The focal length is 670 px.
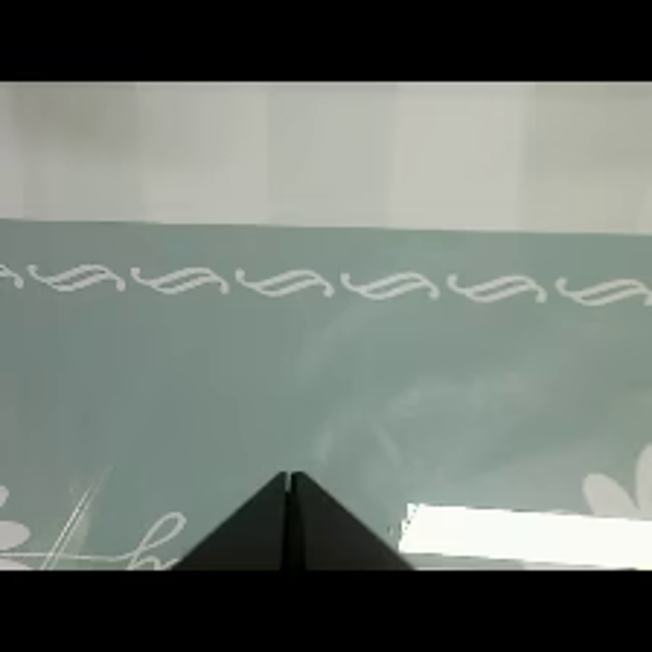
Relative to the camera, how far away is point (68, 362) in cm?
25.3

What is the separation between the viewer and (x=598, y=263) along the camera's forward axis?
230 millimetres

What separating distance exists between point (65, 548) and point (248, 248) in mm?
154

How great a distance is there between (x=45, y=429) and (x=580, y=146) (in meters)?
0.219

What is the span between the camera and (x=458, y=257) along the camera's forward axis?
232mm

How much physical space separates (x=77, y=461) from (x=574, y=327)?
19.7 cm

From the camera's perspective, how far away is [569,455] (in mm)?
259

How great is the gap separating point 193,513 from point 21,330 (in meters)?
0.100

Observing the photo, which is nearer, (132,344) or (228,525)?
(228,525)

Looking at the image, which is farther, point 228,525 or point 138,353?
point 138,353

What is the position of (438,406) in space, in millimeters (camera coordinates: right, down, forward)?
(59, 17, 253)

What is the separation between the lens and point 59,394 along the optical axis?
0.258 m

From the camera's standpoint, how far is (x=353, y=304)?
0.240 m

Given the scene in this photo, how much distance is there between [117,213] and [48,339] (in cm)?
5.6

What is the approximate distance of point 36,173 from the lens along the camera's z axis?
227 mm

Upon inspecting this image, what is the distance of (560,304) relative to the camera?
23.6 cm

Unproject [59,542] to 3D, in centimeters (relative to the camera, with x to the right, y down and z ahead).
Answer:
(-9.6, 7.7, 28.6)

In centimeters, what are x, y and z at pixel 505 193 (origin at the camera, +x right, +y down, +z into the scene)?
(7.4, -5.6, 22.3)

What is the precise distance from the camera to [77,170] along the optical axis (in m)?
0.226

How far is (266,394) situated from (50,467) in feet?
0.310
